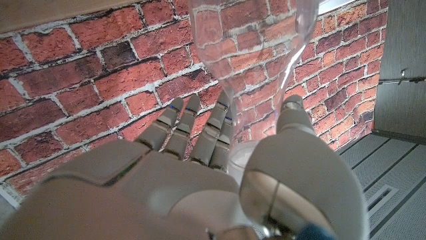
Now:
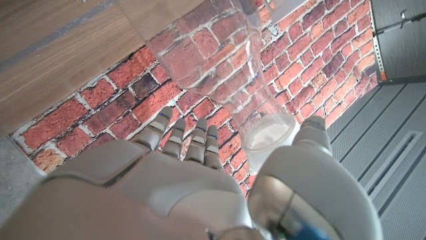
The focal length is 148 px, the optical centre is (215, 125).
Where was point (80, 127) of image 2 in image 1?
[11, 81]
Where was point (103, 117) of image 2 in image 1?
[50, 78]
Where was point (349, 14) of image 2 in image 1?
[362, 53]
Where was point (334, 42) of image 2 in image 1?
[342, 77]
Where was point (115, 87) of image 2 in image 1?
[78, 45]
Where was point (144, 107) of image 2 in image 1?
[112, 81]
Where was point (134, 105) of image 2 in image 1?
[99, 76]
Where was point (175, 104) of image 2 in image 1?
[153, 90]
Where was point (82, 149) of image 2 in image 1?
[7, 110]
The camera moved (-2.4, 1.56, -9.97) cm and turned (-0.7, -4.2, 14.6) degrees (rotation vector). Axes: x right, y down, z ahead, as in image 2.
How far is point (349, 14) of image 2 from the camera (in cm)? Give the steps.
Same point in image 1: (362, 53)
Lens distortion: small, but non-square pixels can throw off triangulation
Estimated depth ≈ 81.0 cm
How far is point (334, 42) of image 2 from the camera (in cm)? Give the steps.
Same point in image 1: (342, 77)
Lens distortion: small, but non-square pixels can throw off triangulation
Estimated depth ≈ 81.2 cm
